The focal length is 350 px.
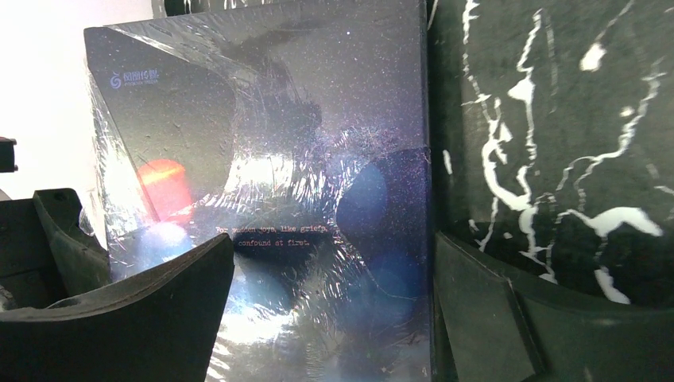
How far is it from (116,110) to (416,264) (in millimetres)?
155

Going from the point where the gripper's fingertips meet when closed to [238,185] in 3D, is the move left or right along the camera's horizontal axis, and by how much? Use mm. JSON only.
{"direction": "left", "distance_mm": 36}

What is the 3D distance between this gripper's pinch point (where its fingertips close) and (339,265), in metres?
0.016

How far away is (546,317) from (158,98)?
16.8 cm

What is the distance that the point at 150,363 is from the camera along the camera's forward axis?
81 millimetres

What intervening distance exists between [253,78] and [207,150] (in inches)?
1.51

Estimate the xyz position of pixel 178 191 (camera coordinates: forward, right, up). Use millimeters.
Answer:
(158, -73, 1)

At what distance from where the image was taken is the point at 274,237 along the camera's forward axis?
0.493 feet

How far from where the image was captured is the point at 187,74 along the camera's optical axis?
0.506ft

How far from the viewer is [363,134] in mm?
141

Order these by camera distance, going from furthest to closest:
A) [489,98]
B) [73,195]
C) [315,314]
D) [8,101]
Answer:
[8,101] → [73,195] → [315,314] → [489,98]

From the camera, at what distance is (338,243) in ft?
0.475

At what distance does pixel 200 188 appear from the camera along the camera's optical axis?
0.156m

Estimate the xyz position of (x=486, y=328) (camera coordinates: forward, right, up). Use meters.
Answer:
(0.094, 0.041, -0.037)

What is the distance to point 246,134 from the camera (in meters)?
0.151

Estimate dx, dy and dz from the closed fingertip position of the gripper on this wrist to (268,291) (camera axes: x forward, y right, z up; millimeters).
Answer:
(3, -23, -25)

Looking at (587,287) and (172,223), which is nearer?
(587,287)

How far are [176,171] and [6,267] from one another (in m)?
0.142

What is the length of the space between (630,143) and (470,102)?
5.4cm

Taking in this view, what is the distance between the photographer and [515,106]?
12.0 cm

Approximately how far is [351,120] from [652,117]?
9.4 cm

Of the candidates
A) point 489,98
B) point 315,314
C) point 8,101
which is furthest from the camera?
point 8,101

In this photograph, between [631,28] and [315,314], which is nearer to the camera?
[631,28]

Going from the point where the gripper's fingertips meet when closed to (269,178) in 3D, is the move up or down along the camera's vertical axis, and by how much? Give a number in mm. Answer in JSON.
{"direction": "up", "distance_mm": 24}

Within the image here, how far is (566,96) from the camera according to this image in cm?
10.7

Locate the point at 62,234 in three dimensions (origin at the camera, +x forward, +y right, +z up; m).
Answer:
(0.208, -0.168, -0.024)

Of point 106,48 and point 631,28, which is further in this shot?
point 106,48
